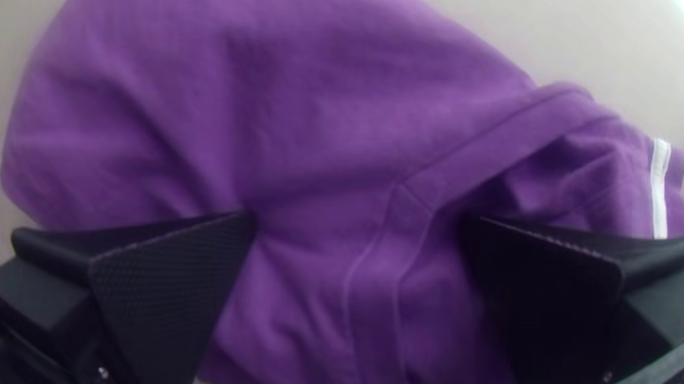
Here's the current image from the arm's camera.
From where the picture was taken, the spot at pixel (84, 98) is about 8.8 centimetres away.
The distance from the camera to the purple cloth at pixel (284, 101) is 9.0 centimetres.
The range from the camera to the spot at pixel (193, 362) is 7.2 centimetres.
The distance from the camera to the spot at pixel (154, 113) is 8.9 centimetres.
